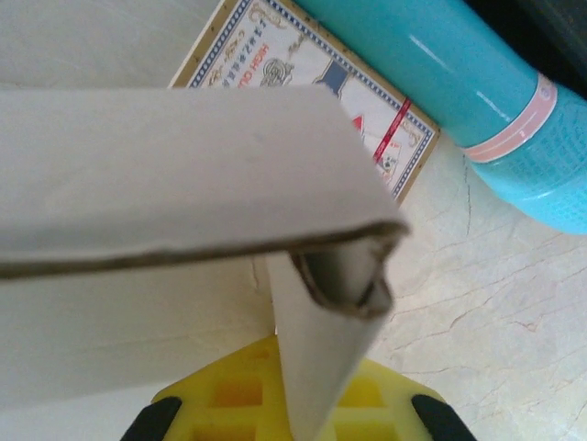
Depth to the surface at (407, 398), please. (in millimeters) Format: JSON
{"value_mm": 62}
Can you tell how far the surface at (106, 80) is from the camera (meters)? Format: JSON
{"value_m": 0.116}
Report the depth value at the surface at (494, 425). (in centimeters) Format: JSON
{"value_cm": 19.6}
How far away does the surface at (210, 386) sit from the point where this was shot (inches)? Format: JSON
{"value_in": 2.7}
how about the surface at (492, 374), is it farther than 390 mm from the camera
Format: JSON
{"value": false}
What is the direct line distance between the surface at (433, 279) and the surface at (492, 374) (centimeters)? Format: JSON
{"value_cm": 7.1}
